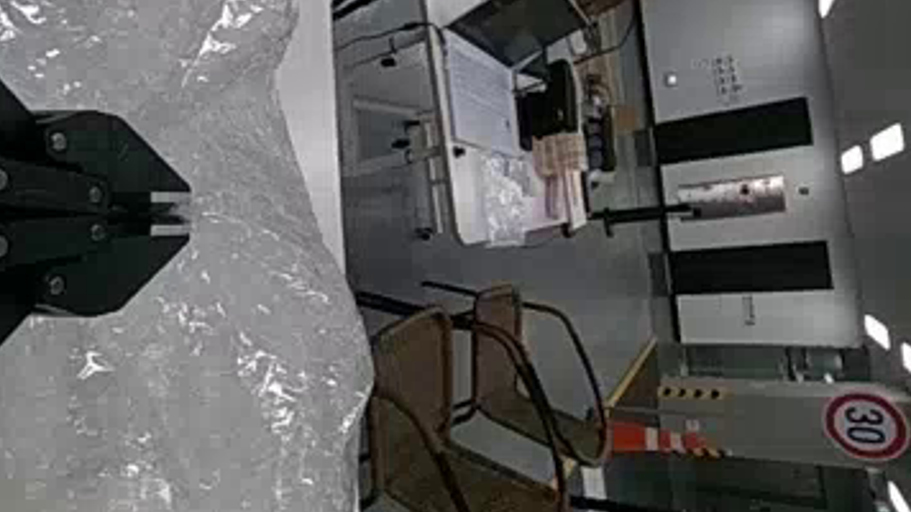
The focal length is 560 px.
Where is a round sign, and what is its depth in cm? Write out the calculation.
Location: (866, 423)
Opposite edges: (867, 395), (867, 459)
Apparent size = 459 - 395 = 64 px
Physical size ≈ 40.9 cm
Distance = focal length × physical size / apparent size = 560 × 40.9 / 64 = 357.9 cm
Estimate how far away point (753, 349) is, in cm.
802.8
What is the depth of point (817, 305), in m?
7.659
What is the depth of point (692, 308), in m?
8.337
